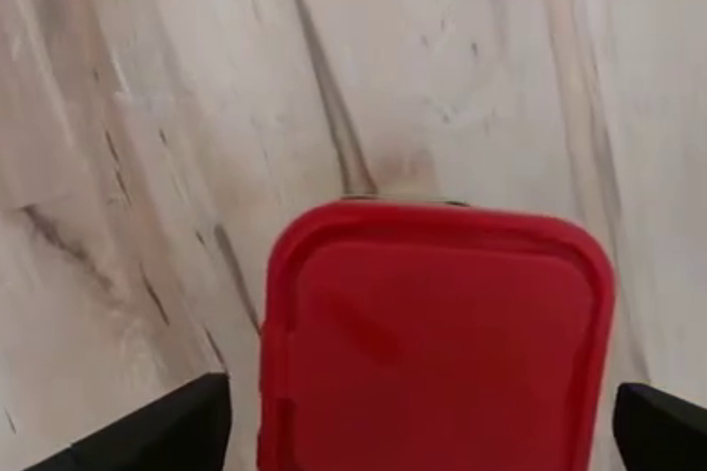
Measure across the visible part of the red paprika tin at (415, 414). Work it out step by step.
True span ≈ 4.7 cm
Opposite edges: (262, 408), (594, 422)
Span in pixels = √((594 − 262)² + (422 − 408)²) = 332 px
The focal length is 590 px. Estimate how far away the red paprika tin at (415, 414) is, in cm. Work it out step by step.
Distance = focal length × true span / span in pixels = 590 × 4.7 / 332 = 8.4 cm
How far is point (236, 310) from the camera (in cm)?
16.1
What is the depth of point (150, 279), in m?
0.159
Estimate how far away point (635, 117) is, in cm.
15.2
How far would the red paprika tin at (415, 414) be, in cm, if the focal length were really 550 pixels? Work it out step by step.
Distance = focal length × true span / span in pixels = 550 × 4.7 / 332 = 7.8 cm
